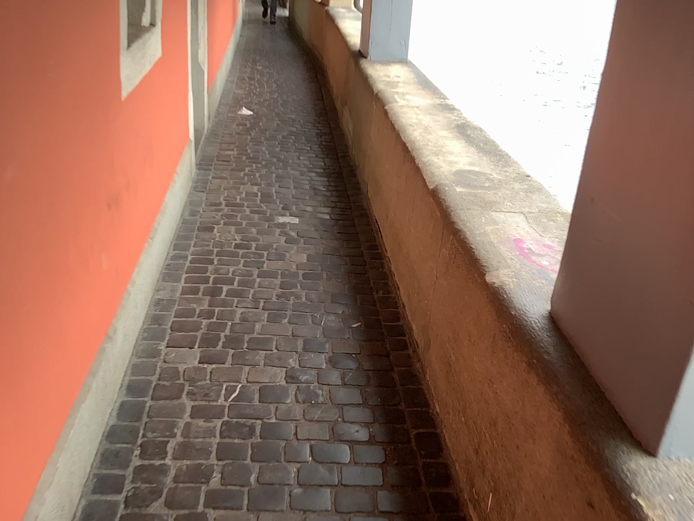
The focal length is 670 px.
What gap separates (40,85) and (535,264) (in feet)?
4.06

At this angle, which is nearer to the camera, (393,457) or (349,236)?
(393,457)

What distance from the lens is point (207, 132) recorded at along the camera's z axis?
4906 millimetres

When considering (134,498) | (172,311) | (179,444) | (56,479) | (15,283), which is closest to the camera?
(15,283)

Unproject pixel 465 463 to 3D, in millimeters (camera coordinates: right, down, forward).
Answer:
(319, 544, 1805)

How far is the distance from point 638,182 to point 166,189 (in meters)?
2.24

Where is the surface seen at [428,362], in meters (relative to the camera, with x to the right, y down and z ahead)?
(0.27, 0.34, 2.25)

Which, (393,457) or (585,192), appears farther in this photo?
(393,457)

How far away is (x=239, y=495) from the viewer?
1736 mm

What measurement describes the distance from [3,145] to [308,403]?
1269mm

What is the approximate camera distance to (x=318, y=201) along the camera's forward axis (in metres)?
3.87

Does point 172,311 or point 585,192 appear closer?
point 585,192

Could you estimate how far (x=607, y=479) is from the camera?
42.4 inches

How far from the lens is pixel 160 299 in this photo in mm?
2646

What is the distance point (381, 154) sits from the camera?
3.47m

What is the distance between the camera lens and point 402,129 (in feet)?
9.93

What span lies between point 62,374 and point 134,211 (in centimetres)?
86

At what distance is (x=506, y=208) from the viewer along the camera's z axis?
2.15m

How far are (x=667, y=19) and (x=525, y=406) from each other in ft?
2.55

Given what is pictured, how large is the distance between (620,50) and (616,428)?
0.68 metres

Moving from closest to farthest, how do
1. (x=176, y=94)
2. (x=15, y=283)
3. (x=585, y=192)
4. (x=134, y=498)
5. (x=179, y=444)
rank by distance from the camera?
(x=15, y=283) → (x=585, y=192) → (x=134, y=498) → (x=179, y=444) → (x=176, y=94)

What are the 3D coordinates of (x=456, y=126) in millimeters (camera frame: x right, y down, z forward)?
(509, -623, 3109)

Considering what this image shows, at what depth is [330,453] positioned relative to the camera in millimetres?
1914
